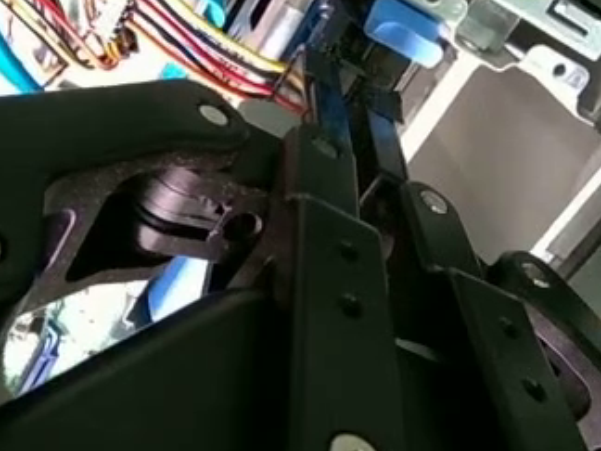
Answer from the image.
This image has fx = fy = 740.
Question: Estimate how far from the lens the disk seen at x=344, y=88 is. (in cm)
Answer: 15.2

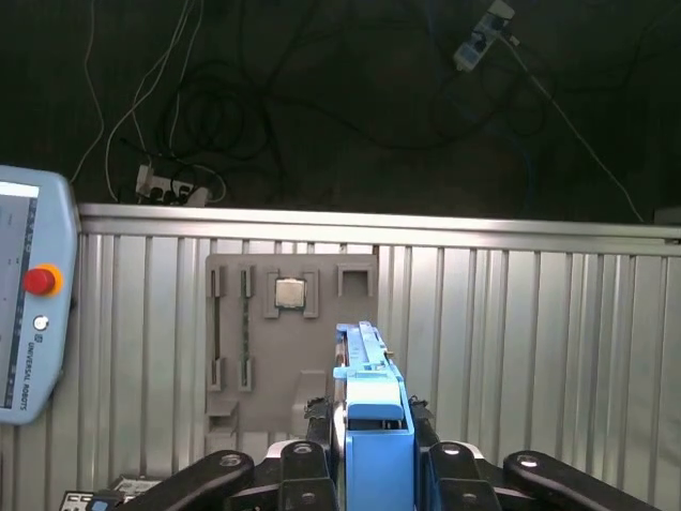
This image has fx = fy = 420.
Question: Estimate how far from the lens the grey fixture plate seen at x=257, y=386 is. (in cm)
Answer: 50.8

